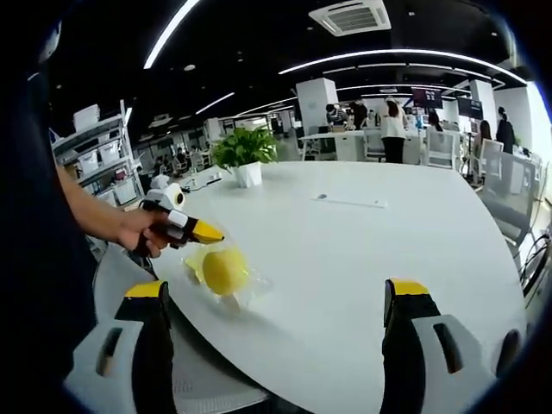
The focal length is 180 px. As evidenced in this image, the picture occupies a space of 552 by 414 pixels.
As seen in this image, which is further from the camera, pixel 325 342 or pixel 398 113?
pixel 398 113

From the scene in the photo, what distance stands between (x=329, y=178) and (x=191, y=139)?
5864mm

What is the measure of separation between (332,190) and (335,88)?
255.26 inches

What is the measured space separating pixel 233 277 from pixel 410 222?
473 mm

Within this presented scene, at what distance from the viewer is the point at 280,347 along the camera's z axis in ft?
0.696

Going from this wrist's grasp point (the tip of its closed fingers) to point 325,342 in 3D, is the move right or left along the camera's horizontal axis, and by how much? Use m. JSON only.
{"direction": "right", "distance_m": 0.060}

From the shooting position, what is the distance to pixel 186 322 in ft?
0.877

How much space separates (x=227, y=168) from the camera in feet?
3.356

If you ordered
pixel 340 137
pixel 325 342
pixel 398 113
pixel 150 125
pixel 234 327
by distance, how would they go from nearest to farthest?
pixel 325 342 → pixel 234 327 → pixel 398 113 → pixel 340 137 → pixel 150 125

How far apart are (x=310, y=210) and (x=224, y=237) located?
0.370m

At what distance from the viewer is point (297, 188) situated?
2.683 ft

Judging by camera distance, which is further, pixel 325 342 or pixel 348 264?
pixel 348 264

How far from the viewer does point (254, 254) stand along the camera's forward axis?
445 mm

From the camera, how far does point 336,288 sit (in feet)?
0.979

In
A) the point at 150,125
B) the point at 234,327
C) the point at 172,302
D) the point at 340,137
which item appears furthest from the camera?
the point at 150,125

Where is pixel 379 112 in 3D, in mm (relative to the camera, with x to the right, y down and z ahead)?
(1464, -1299, 2064)

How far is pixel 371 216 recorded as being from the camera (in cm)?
49.0

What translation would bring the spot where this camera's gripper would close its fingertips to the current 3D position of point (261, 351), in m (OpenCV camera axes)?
(-0.035, 0.171, 0.081)

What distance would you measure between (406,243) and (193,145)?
6.331 m

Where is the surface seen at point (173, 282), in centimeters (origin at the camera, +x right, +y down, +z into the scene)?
(-26.4, 20.2, 37.7)

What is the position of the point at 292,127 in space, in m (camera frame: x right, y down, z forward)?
(0.509, -2.537, 5.678)

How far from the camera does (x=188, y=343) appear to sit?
22.1cm

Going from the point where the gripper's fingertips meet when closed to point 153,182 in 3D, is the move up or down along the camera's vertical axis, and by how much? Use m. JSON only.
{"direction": "up", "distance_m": 0.097}

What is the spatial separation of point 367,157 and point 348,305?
3.241m

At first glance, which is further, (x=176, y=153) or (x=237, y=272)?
(x=176, y=153)

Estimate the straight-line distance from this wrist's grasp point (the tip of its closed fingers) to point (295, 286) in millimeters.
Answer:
226

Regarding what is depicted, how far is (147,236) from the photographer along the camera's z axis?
264 millimetres
